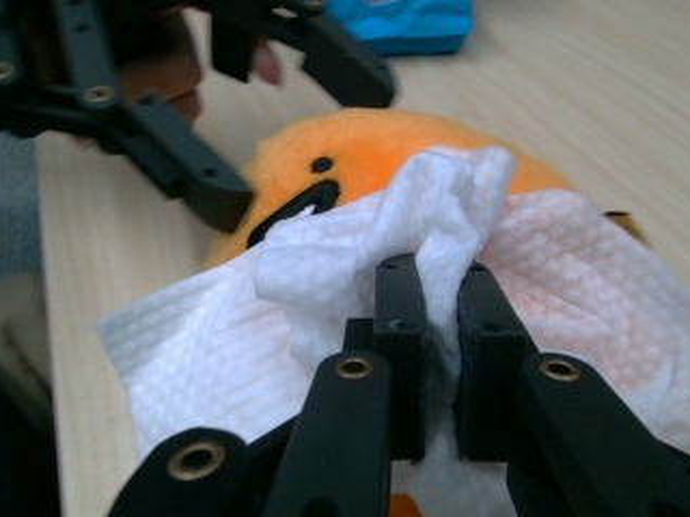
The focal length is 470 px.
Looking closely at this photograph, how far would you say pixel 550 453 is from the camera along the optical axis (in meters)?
0.056

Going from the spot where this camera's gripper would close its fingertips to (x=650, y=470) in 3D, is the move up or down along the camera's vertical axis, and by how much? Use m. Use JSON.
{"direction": "down", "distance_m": 0.016}

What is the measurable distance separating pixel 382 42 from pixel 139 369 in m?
0.284

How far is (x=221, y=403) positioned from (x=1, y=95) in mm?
98

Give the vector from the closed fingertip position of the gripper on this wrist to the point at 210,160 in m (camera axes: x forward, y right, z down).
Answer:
(0.014, -0.053, -0.032)

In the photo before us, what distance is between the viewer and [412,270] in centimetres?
9.2

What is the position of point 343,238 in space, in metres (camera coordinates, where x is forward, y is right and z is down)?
(0.104, 0.000, -0.005)

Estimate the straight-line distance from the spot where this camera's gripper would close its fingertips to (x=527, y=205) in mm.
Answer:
36

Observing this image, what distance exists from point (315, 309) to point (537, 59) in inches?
12.52

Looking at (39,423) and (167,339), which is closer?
(167,339)

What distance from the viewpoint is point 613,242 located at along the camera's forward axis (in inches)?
4.30

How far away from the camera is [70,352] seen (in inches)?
8.19

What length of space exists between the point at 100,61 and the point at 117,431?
0.131m

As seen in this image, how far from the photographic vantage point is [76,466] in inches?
6.98

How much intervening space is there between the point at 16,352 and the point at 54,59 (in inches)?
8.79

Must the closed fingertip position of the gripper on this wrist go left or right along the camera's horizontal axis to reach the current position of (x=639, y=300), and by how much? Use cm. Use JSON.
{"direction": "right", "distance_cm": 5.2}

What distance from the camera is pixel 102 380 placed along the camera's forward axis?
0.198 metres

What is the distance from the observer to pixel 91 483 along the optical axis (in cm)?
17.3

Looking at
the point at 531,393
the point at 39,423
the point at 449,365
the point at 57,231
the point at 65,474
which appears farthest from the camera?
the point at 39,423

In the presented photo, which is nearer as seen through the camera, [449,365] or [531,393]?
[531,393]

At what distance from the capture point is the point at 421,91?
313 millimetres

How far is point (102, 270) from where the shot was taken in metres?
0.236

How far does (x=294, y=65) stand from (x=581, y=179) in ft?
0.709

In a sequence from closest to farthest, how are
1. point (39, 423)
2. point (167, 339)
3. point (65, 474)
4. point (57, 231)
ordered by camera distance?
point (167, 339), point (65, 474), point (57, 231), point (39, 423)

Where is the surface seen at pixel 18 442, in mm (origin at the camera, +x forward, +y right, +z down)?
(258, -170, 96)

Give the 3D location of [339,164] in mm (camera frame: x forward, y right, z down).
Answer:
(130, -1, -26)

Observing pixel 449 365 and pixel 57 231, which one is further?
pixel 57 231
